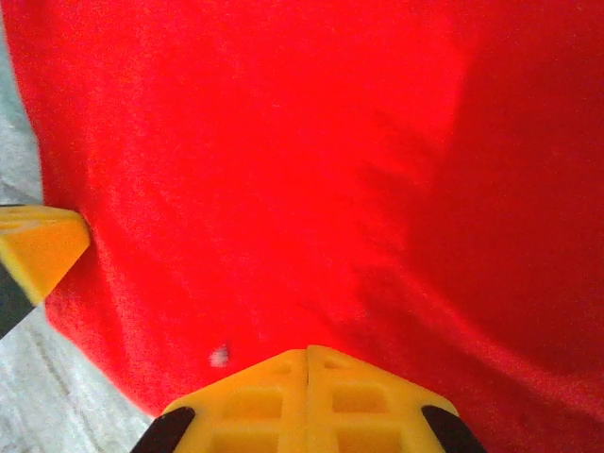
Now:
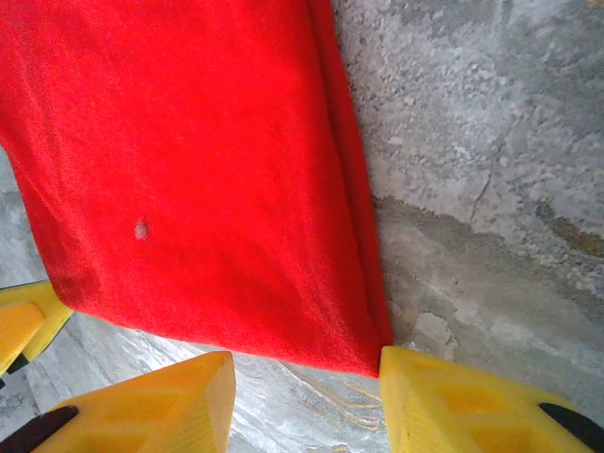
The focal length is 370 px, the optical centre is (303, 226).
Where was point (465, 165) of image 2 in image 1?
out of view
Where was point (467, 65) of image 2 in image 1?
out of view
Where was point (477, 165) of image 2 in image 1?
out of view
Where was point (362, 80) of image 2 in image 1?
out of view
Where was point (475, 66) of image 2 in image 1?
out of view
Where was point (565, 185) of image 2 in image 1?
out of view
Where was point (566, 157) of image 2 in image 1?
out of view
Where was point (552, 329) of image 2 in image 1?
out of view
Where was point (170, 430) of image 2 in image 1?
on the gripper
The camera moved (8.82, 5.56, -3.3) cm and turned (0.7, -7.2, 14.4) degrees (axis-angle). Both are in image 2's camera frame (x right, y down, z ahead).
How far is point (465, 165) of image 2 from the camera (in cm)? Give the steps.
In image 1: out of view, so can't triangulate
Depth by eye ≈ 7.7 cm
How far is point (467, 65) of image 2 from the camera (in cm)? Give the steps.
In image 1: out of view, so can't triangulate
Depth by eye ≈ 7.1 cm
